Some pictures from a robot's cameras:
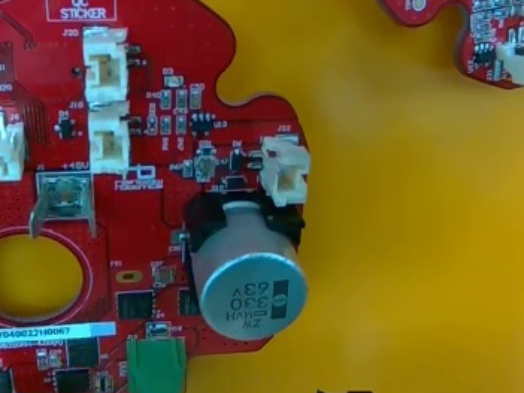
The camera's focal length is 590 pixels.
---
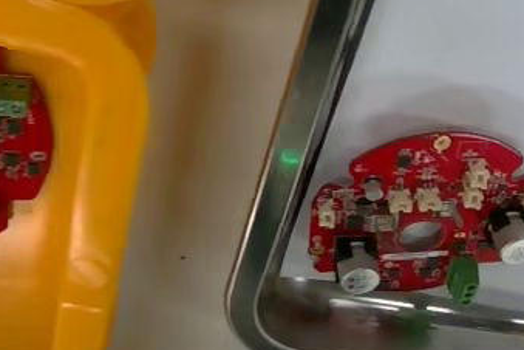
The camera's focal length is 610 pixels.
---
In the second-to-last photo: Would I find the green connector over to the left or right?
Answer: left
